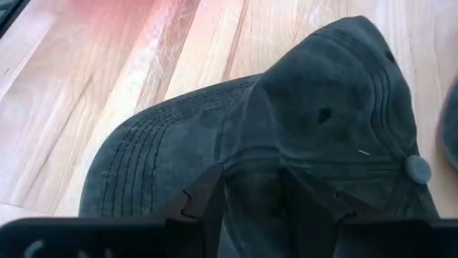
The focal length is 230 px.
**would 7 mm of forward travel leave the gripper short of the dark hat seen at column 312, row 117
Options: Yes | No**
Yes

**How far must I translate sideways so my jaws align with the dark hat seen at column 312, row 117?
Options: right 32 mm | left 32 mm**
right 32 mm

